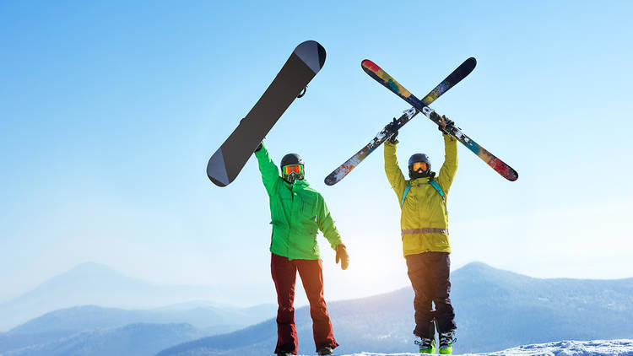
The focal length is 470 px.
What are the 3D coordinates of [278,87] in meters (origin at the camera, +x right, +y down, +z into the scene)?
(-0.73, -1.73, 8.88)

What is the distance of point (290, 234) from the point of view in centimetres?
811

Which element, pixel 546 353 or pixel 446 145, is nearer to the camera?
pixel 546 353

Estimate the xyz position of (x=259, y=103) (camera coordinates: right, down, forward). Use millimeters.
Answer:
(-1071, -1404, 8766)

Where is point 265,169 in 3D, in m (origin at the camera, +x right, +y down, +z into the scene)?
(-0.91, -0.14, 8.30)

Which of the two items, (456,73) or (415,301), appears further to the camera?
(456,73)

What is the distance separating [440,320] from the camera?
809 centimetres

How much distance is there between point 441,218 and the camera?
848cm

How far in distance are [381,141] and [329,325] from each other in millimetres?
3908

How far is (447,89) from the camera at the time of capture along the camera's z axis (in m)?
10.3

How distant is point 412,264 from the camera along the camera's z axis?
8477mm

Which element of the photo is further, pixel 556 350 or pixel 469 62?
pixel 469 62

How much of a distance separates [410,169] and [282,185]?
2.56 metres

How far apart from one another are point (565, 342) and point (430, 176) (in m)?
3.57

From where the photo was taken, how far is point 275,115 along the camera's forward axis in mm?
8688

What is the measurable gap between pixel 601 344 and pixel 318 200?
16.5ft

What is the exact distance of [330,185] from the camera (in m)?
9.90

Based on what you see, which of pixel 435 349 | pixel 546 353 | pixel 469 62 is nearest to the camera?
pixel 546 353

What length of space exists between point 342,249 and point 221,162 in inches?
108

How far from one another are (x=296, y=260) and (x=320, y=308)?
908 millimetres

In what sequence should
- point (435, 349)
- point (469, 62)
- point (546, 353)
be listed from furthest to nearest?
point (469, 62) → point (435, 349) → point (546, 353)

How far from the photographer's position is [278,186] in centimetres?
829

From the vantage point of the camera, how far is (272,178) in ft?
27.1
